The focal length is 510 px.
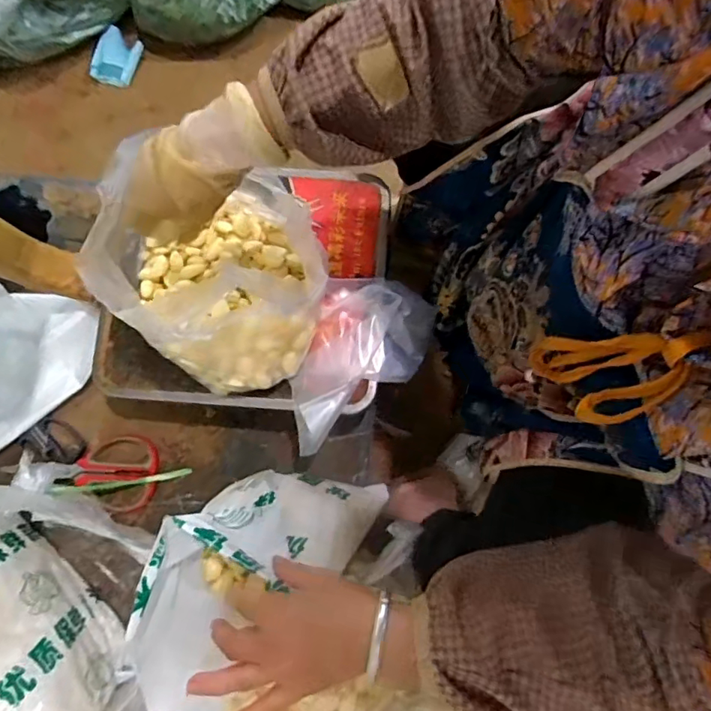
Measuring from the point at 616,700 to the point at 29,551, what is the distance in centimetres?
59.8

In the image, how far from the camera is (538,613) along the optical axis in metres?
0.327

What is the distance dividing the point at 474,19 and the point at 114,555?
0.678 m

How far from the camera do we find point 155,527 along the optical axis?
0.643 metres

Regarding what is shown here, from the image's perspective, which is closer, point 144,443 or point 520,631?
point 520,631

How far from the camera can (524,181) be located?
49.4cm

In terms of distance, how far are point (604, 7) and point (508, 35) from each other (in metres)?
0.062

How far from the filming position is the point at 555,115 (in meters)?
0.452

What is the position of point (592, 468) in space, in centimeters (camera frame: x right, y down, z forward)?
(19.8, 9.4, 42.9)

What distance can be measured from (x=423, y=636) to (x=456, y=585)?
43 millimetres

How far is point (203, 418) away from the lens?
27.32 inches

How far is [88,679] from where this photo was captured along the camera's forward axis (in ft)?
1.782

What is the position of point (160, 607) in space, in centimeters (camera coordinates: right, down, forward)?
(-19.3, 24.9, 50.9)

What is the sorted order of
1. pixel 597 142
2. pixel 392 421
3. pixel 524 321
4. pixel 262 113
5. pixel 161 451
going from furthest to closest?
pixel 392 421 > pixel 161 451 > pixel 524 321 > pixel 262 113 > pixel 597 142

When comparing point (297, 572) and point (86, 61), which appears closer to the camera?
point (297, 572)

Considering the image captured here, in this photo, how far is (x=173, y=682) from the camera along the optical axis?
464 mm

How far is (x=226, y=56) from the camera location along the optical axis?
96.3 cm

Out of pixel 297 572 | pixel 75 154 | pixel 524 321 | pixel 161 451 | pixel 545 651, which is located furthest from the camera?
pixel 75 154

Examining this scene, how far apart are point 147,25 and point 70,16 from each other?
0.415 feet

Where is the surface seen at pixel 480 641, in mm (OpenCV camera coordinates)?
(78, 179, 322)

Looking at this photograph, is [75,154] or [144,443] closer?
[144,443]

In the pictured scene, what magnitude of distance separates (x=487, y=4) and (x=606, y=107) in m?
0.100

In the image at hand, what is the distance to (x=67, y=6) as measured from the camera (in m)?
0.891
